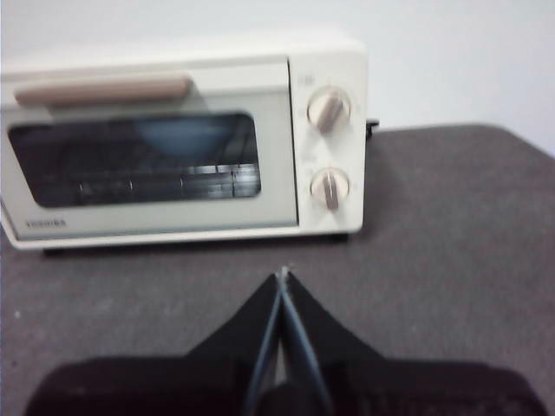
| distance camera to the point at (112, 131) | 14in |
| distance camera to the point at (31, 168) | 14in |
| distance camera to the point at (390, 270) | 15in |
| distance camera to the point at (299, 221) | 15in |
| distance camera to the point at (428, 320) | 13in |
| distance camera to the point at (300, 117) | 13in |
